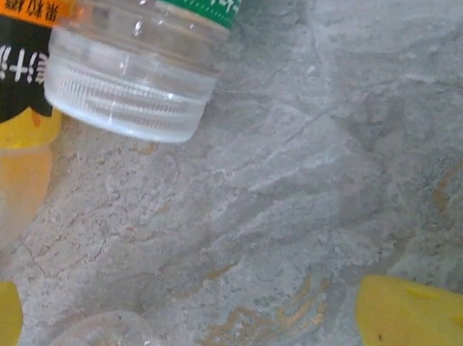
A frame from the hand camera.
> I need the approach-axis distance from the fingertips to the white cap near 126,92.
0.008 m
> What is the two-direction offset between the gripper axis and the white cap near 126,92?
Left by 0.013 m / up by 0.050 m
